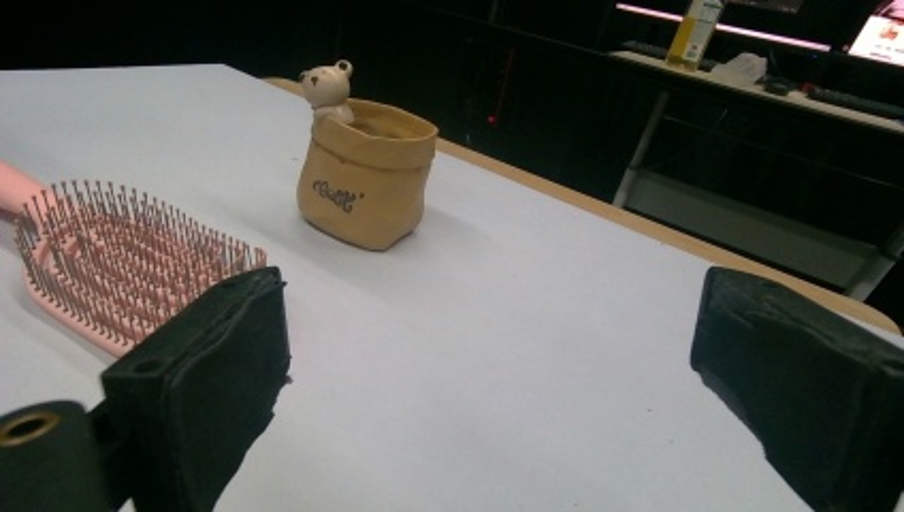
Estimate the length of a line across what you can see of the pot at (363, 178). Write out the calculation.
Actual size ≈ 7.7 cm
Opposite edges: (307, 153), (430, 158)
Size in pixels = √((430 - 307)² + (158 - 153)²) = 123 px
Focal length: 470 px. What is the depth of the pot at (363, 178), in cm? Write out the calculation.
Depth = focal length × actual size / size in pixels = 470 × 7.7 / 123 = 29.4 cm
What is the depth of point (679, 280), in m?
0.35
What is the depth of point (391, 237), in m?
0.30
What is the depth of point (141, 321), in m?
0.20
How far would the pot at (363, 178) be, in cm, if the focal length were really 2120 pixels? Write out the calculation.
Depth = focal length × actual size / size in pixels = 2120 × 7.7 / 123 = 132.7 cm
